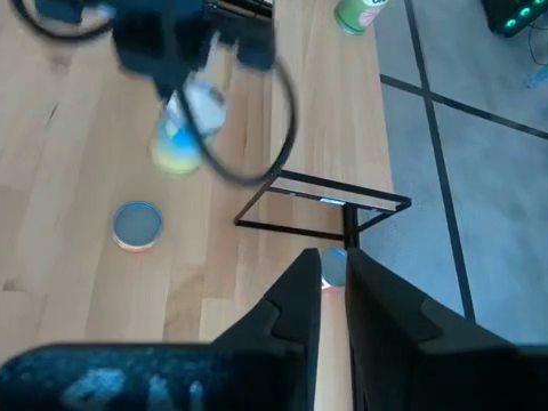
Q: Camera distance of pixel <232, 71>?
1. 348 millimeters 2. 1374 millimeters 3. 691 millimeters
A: 3.
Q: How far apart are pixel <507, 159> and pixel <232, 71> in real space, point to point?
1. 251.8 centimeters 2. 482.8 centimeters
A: 1.
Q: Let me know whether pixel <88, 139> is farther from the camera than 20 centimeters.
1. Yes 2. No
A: 1.
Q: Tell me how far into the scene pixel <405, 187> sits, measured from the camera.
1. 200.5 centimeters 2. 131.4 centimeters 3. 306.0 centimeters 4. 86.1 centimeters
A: 1.
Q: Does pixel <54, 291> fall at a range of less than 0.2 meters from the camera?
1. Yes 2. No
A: 2.
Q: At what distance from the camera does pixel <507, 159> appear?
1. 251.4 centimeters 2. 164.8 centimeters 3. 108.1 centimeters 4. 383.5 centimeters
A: 1.
